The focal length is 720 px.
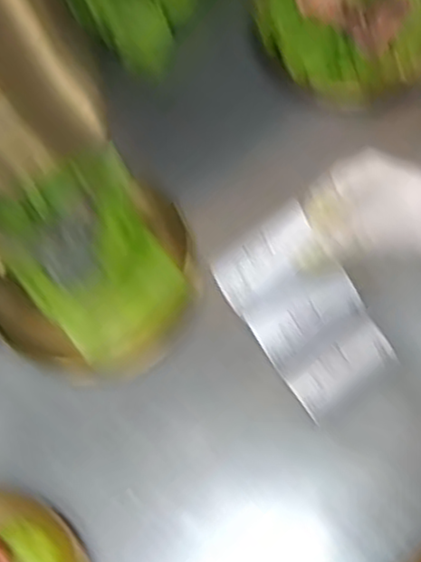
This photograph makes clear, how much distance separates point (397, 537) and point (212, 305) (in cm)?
22.5

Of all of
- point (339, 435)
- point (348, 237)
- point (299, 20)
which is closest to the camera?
point (348, 237)

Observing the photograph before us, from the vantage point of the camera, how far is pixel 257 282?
51.0cm

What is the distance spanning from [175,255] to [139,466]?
0.554 ft

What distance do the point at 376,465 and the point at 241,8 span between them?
40.8 centimetres

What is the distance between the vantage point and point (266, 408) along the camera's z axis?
1.744 feet

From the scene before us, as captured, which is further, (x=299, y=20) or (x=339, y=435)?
(x=299, y=20)

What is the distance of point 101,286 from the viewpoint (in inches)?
22.84

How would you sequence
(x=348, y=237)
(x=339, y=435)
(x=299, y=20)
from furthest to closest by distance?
1. (x=299, y=20)
2. (x=339, y=435)
3. (x=348, y=237)

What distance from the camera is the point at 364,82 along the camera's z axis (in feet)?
2.058

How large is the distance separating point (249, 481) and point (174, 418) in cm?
7.4

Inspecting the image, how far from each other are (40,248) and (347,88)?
285mm

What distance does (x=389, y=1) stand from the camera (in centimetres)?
63.8

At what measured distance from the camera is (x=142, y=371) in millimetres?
550

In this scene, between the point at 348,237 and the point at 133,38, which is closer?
the point at 348,237

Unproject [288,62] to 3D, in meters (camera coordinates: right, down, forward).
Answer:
(0.069, -0.180, 0.641)

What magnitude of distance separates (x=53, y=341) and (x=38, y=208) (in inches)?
4.28

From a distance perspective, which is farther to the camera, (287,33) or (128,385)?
(287,33)

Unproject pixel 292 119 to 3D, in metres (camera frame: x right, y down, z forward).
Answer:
(0.073, -0.135, 0.644)

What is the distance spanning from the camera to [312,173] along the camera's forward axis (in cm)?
62.3

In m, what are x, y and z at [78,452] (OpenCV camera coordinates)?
(-0.098, 0.129, 0.539)

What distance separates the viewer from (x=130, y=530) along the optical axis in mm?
517

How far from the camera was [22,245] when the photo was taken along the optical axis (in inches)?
23.04
